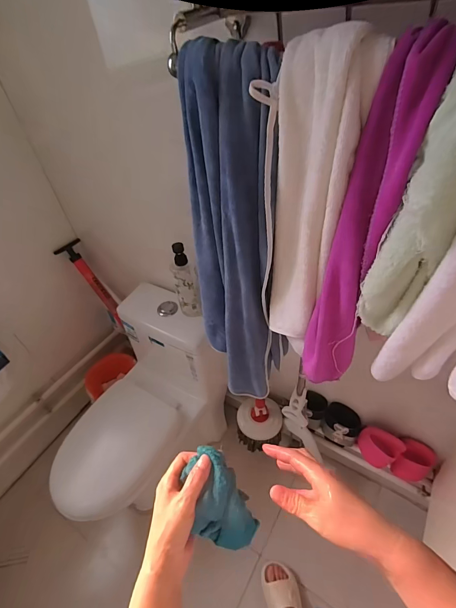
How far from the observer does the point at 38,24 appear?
109.3cm

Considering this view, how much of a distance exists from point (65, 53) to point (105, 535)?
1.889m

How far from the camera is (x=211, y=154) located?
0.464 metres

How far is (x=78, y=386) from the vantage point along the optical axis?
153.7cm

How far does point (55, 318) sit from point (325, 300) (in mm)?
1330

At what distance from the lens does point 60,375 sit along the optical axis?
1480 millimetres

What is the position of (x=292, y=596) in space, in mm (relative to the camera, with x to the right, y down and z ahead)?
(213, 973, 1080)

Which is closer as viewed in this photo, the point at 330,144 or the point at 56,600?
the point at 330,144

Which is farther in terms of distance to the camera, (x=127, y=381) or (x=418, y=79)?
(x=127, y=381)

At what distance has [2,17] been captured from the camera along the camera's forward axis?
100.9cm

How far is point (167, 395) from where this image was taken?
1.186 meters

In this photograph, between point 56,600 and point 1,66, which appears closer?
point 1,66

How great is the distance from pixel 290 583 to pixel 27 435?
1186 mm

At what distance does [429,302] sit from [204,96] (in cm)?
37.3

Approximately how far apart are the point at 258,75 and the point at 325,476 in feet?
1.521

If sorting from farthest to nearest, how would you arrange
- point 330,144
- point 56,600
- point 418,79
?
point 56,600
point 330,144
point 418,79

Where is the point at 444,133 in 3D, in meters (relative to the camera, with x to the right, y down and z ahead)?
(0.192, -0.152, 0.289)

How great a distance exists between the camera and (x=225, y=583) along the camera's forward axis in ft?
4.121

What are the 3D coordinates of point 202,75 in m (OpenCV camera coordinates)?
(-0.032, -0.286, 0.406)

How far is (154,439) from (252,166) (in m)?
0.985

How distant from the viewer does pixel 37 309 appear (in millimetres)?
1366

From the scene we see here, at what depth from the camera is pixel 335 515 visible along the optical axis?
1.068 ft

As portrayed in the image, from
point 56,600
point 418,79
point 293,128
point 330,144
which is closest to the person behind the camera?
point 418,79
